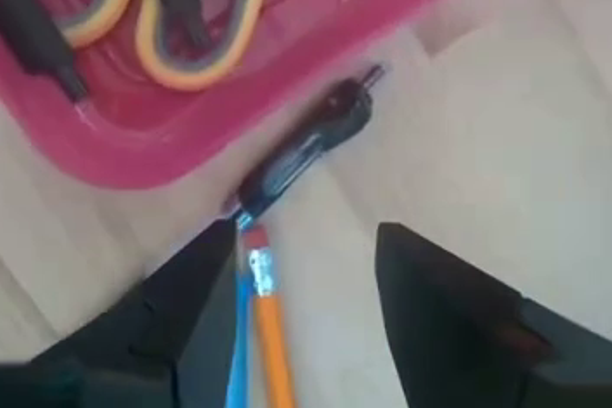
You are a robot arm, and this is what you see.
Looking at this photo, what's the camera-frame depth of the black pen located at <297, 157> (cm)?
17.2 cm

